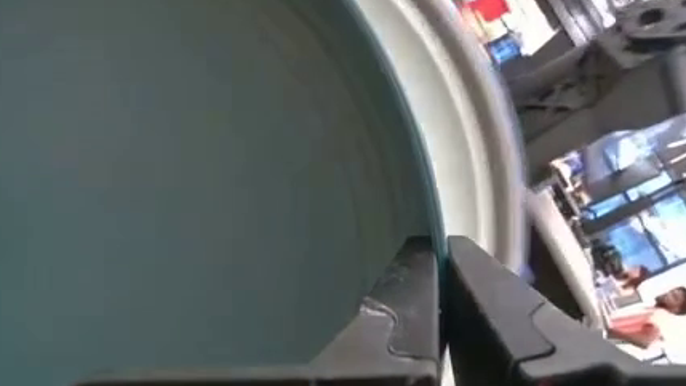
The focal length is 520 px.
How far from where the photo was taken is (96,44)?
0.148m

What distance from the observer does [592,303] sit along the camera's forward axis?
0.876 m

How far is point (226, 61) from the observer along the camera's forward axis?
0.138 metres

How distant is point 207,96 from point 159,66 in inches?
0.63

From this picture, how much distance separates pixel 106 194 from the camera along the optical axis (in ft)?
0.516

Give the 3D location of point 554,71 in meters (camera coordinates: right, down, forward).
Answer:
(0.160, -0.092, 0.377)

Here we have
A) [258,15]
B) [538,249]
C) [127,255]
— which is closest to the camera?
[258,15]

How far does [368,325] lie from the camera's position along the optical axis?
6.8 centimetres

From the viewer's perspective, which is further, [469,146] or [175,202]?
[469,146]

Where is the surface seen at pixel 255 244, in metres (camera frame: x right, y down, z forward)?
(-0.024, 0.014, 0.146)

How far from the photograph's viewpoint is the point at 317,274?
140 mm

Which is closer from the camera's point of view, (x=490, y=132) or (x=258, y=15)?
(x=258, y=15)

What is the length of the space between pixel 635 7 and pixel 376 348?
375 mm

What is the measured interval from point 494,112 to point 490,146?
0.014 metres

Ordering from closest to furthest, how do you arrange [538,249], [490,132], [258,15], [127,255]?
[258,15], [127,255], [490,132], [538,249]

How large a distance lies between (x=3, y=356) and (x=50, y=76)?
0.087 m

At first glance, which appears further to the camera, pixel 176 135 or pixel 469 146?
pixel 469 146

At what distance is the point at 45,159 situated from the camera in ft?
0.524

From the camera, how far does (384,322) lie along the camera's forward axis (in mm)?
69

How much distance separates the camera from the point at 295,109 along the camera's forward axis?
134 millimetres

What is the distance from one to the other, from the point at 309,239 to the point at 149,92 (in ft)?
0.197

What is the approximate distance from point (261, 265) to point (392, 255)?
0.039 meters

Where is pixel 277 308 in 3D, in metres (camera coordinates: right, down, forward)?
(-0.018, 0.032, 0.146)
